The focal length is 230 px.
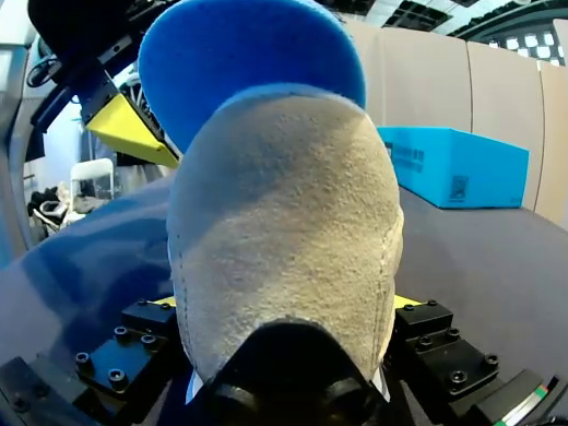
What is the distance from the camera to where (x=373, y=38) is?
1.393 m

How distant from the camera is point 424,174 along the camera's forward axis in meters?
0.386

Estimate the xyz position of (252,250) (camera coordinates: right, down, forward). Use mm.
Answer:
(-8, 9, 56)

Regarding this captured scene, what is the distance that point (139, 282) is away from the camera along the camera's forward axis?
16.4cm

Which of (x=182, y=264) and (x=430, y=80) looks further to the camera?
(x=430, y=80)

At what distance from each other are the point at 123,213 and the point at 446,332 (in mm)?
425

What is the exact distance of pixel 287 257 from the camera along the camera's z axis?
0.055 meters

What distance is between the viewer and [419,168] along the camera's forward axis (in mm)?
401

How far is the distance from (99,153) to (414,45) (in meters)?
2.878

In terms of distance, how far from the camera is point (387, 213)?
0.063m

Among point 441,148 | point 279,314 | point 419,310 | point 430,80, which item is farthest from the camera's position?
point 430,80

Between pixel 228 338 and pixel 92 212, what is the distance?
1.449 feet

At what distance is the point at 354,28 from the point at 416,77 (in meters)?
0.639

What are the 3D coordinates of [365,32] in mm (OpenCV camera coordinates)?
(659, -1471, 1358)

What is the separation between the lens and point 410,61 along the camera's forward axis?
4.507ft

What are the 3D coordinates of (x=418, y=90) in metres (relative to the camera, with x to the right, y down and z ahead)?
(1.095, -0.993, 1.438)

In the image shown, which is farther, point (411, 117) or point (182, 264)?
point (411, 117)

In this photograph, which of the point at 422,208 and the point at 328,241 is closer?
the point at 328,241

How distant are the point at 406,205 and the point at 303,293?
0.365 meters

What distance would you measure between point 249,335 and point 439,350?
0.199ft

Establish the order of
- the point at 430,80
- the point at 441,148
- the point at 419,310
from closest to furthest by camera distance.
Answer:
the point at 419,310 < the point at 441,148 < the point at 430,80

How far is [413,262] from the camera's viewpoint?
19.4 cm

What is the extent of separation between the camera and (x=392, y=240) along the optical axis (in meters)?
0.063
